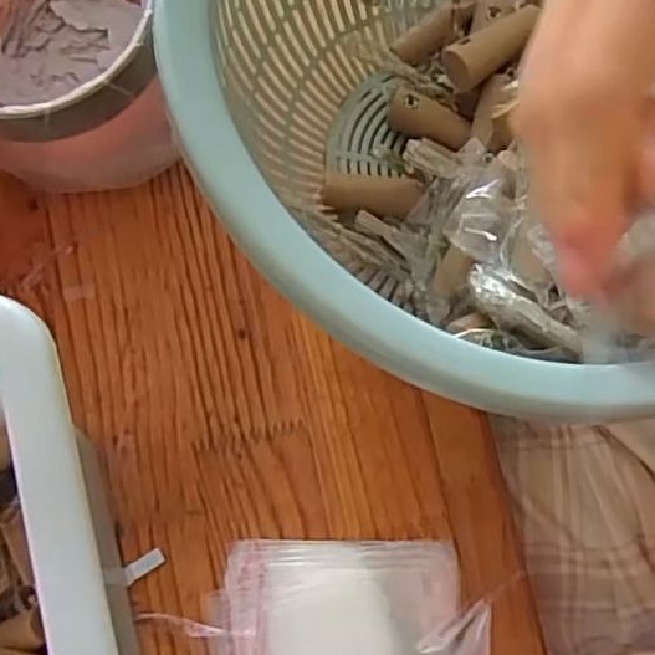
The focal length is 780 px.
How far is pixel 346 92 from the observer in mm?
396

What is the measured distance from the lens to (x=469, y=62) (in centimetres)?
34.9

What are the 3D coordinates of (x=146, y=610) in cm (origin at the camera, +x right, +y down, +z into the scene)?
(-8.0, 12.6, 35.5)

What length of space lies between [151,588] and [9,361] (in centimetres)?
14.5

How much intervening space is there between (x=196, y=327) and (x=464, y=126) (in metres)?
0.164

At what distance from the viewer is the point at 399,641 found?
34.2 centimetres

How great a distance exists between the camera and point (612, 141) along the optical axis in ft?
0.492

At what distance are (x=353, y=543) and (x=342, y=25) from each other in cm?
25.0

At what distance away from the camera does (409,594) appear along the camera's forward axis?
34.7 cm

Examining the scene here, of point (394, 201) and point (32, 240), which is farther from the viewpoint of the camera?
point (32, 240)

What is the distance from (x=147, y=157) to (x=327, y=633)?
0.239 meters

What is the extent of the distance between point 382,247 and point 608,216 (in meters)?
0.204

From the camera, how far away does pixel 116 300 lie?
39.1cm

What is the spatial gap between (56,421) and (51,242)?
16.1cm

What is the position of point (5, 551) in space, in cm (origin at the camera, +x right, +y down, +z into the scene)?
(-13.0, 9.1, 32.8)

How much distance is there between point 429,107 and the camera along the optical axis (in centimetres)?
37.7

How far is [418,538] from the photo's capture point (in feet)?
1.168

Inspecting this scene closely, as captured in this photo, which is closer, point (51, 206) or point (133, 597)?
point (133, 597)

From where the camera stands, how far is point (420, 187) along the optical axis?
0.362m

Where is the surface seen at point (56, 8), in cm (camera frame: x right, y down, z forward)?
(-13.4, -15.9, 39.4)

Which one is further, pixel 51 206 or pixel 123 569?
pixel 51 206
